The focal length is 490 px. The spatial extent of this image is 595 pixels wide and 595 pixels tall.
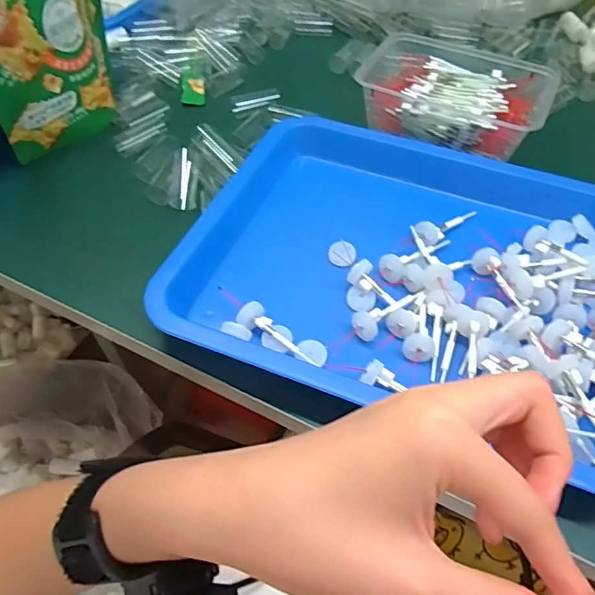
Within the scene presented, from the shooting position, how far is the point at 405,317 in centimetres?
33.3

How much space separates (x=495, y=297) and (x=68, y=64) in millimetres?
411

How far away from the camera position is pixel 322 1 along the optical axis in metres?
0.629

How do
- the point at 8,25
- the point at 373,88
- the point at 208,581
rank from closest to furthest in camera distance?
the point at 208,581, the point at 8,25, the point at 373,88

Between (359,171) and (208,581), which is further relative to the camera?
(359,171)

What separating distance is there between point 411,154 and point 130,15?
0.402 metres

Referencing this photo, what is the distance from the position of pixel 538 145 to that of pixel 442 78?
118 millimetres

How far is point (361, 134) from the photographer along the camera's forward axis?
45.9 cm

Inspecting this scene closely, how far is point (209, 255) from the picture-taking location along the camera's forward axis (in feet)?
1.208

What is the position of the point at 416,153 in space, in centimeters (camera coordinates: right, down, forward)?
(11.5, -13.9, 46.3)

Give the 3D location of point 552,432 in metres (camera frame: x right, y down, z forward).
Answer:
(0.093, 0.049, 0.176)

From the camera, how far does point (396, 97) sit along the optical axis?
1.461 ft

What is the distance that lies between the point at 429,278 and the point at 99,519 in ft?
0.815

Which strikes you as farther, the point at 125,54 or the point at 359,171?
the point at 125,54

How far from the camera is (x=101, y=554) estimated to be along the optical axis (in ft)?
0.672

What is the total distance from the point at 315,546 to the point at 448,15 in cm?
62.8

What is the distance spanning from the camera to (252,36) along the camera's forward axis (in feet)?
1.937

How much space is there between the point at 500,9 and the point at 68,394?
0.732 meters

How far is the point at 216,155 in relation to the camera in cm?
44.2

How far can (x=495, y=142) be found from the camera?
1.416 feet

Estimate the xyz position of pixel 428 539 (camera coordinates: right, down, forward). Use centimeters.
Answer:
(4.2, 7.7, 15.6)

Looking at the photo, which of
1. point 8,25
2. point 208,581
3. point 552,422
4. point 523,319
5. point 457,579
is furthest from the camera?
point 8,25
